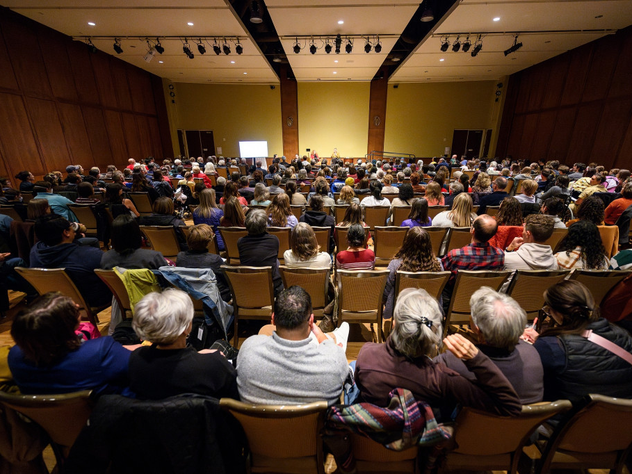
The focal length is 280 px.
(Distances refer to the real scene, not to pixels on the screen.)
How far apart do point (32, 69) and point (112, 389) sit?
10912 millimetres

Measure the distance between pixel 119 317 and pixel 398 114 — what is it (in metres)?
15.7

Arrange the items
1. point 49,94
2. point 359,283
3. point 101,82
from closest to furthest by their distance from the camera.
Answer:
point 359,283 → point 49,94 → point 101,82

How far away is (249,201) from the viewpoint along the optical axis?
570 cm

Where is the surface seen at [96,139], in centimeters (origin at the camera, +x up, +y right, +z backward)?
(353, -792, -1022)

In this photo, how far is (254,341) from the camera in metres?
1.36

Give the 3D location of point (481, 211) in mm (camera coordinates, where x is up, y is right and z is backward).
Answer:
(433, 2826, -4676)

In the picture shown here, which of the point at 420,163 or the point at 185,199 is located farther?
the point at 420,163

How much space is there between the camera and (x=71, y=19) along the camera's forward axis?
23.0 ft

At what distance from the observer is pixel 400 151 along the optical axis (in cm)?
1545

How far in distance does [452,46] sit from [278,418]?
34.8 feet

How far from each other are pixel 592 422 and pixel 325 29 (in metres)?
8.94

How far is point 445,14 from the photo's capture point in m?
6.49

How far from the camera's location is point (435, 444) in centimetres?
116

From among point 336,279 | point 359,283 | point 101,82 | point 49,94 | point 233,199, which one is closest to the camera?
point 359,283

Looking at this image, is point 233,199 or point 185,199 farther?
point 185,199

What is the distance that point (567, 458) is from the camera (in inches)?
53.1

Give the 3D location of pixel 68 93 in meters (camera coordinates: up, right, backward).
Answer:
(4.59, -7.91, -9.07)

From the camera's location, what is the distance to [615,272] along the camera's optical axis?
2084mm

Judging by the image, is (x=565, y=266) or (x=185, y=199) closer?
(x=565, y=266)

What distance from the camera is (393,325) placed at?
1.31 metres

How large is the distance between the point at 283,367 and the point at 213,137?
54.2 ft

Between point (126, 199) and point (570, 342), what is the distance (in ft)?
19.7
